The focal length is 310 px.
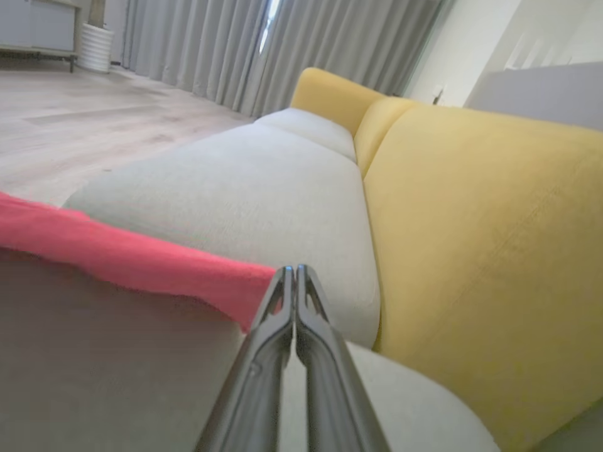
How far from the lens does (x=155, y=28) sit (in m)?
3.265

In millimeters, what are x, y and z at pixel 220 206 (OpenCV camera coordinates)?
(-141, -34, 533)

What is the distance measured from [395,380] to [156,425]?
24.8 cm

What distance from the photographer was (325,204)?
2.405 ft

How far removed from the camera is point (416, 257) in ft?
1.708

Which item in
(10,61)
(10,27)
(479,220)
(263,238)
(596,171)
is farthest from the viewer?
(10,61)

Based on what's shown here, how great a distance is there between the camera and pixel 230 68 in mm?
3328

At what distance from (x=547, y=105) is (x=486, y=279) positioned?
79.7 cm

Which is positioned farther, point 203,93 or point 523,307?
point 203,93

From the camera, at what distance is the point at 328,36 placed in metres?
3.111

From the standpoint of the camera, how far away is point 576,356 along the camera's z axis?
386 millimetres

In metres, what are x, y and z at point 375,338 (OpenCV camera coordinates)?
(0.126, 0.192, 0.515)

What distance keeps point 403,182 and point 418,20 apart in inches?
116.10

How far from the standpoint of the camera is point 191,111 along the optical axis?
2.705 meters

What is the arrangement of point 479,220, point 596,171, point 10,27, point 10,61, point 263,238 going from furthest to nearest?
1. point 10,61
2. point 10,27
3. point 263,238
4. point 479,220
5. point 596,171

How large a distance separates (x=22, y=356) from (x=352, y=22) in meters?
3.549

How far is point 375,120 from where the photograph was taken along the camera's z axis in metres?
1.722

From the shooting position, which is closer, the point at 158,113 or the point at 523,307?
the point at 523,307

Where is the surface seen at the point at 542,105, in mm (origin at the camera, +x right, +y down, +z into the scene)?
(697, -348, 921)

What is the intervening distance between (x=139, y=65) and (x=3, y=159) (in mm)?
2859

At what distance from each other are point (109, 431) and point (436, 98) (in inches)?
88.07

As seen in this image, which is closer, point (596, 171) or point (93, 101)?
point (596, 171)

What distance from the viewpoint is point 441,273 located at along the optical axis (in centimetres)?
44.0
